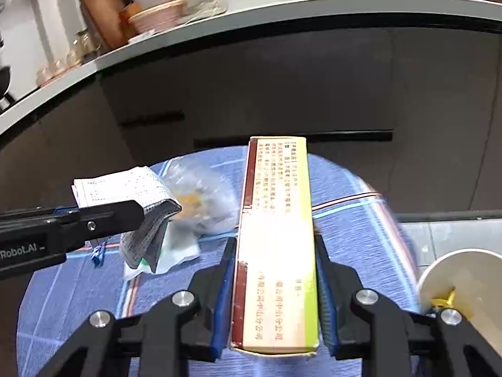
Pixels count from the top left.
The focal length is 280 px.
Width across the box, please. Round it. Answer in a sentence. A gripper closing on the box needs an opening of about 3 cm.
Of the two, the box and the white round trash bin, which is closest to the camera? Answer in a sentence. Checking the box against the white round trash bin, the one with less depth is the box.
